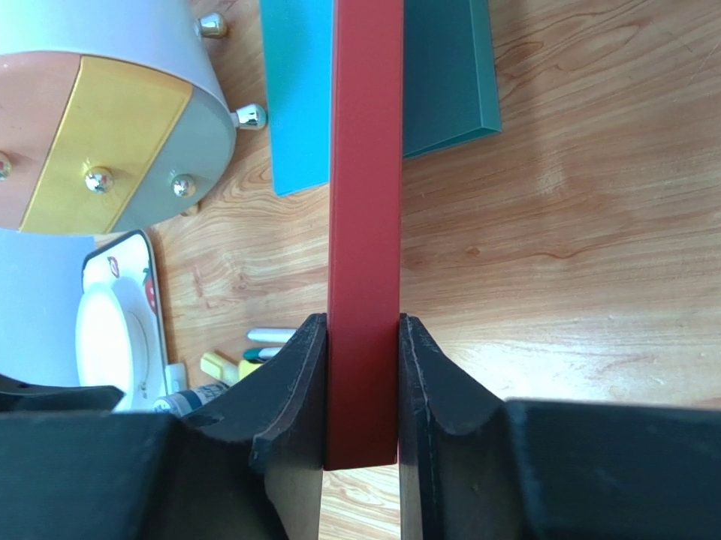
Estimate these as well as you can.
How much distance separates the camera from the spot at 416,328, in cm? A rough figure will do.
12cm
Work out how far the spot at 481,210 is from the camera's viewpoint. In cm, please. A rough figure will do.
32cm
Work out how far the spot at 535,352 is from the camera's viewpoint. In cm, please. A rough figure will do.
30cm
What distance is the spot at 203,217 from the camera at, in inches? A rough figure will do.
22in
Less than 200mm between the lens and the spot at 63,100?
no
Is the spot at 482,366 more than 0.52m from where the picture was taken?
no
